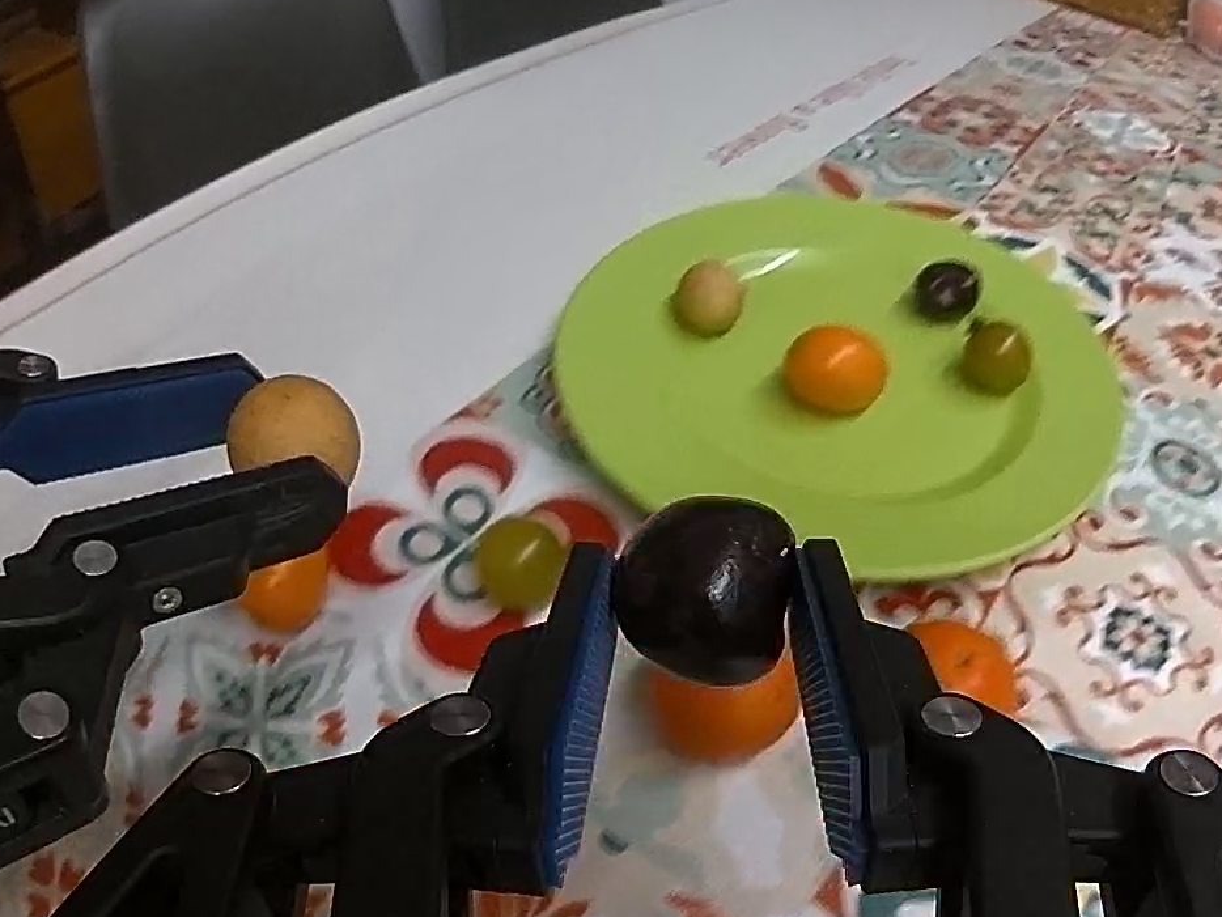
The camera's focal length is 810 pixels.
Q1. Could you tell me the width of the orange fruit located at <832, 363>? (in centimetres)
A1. About 3.8 cm across.

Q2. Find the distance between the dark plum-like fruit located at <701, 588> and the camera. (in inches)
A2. About 4.2 in.

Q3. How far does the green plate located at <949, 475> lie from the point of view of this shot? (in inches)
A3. Its depth is about 10.8 in.

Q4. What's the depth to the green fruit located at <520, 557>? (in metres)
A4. The depth is 0.224 m.

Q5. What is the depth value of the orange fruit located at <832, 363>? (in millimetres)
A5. 285 mm from the camera.

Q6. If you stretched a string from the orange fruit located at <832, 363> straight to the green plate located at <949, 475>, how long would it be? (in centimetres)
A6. About 5.8 cm apart.

